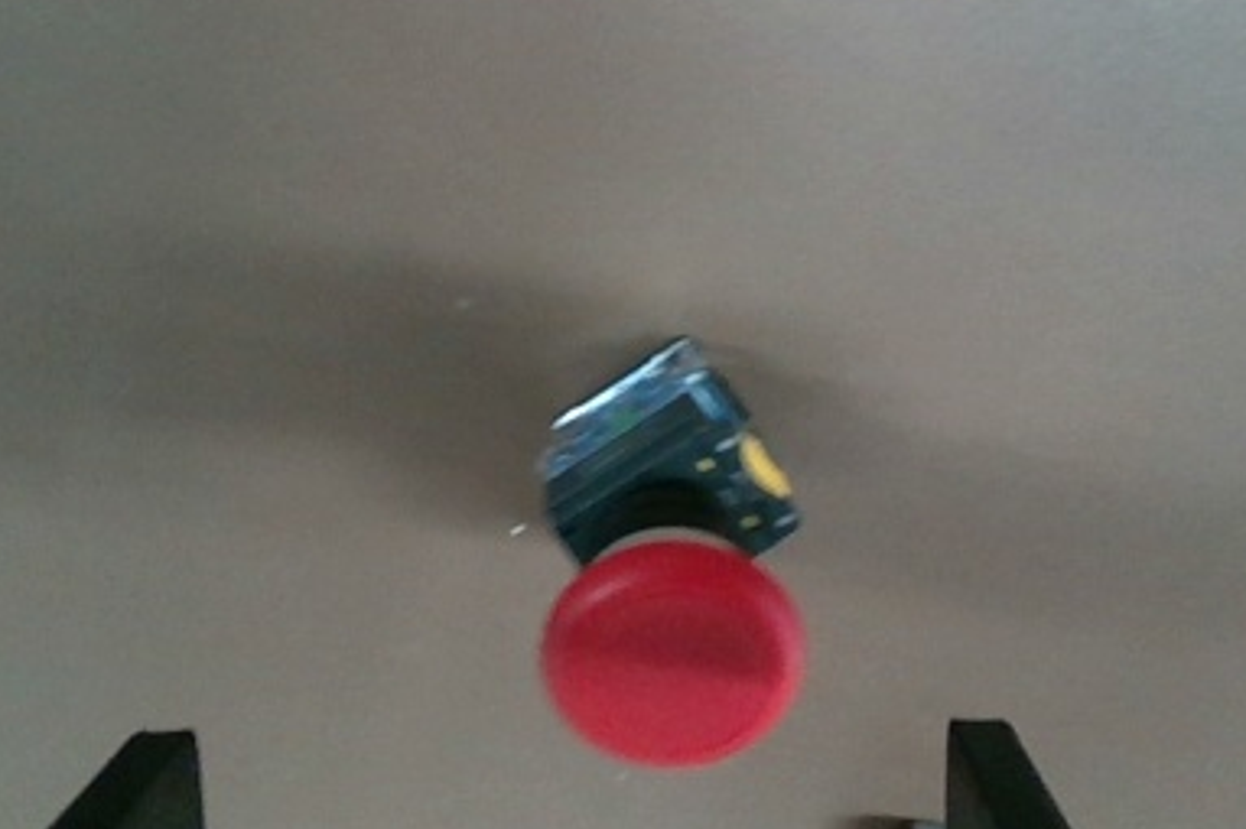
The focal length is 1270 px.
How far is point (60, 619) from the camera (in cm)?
26.4
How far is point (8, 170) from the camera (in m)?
0.23
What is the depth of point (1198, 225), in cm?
24.3
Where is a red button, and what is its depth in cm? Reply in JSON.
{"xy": [668, 638], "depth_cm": 18.0}
